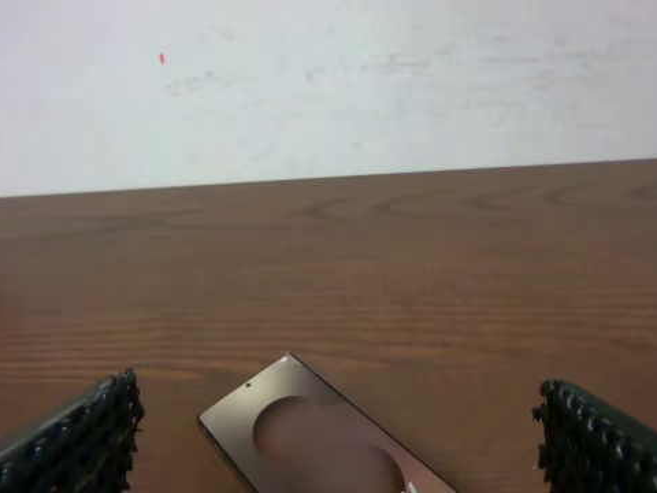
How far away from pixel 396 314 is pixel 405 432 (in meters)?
0.109

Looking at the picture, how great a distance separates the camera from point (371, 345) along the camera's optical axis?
1.090 ft

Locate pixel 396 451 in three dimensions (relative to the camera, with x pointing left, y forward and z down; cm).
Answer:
(-3.8, 24.8, 11.5)

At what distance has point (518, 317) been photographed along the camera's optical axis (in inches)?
13.67

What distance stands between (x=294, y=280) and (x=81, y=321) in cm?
18.3

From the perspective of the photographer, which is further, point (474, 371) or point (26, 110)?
point (26, 110)

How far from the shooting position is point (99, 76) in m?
0.541

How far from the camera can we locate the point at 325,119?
1.862 ft

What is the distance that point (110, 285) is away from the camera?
42.3 centimetres

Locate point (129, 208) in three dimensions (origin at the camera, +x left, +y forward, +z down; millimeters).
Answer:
(247, 565, -47)

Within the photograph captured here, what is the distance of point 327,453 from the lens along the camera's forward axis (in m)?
0.251

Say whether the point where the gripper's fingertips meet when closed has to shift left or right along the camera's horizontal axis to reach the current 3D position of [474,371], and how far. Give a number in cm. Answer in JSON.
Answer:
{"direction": "right", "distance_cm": 9.8}

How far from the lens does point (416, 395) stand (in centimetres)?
29.1

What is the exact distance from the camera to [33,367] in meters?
0.339

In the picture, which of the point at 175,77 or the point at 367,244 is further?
the point at 175,77

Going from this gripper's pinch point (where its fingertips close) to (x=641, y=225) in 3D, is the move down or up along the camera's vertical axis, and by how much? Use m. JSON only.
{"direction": "up", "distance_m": 0.056}

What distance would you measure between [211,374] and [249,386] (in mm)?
40

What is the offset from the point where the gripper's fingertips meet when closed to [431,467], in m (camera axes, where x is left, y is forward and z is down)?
(-0.054, 0.149, 0.089)

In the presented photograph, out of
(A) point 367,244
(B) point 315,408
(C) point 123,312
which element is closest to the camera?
(B) point 315,408

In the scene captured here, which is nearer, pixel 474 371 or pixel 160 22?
pixel 474 371

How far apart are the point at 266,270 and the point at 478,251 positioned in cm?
20.7

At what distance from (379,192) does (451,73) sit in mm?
170

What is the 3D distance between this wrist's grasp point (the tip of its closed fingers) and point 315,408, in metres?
0.194

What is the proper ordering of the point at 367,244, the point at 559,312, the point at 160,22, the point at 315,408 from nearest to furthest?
the point at 315,408 → the point at 559,312 → the point at 367,244 → the point at 160,22

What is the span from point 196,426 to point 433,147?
45.0 centimetres

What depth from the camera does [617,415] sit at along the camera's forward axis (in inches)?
2.81

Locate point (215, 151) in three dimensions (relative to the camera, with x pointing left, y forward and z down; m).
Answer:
(0.147, 0.589, -0.124)
